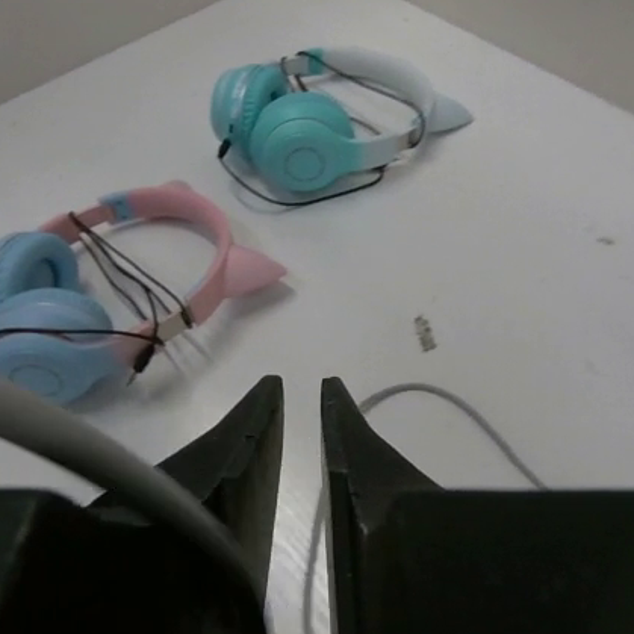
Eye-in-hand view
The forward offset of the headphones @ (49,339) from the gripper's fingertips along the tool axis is 14.8cm.
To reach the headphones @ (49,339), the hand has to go left.
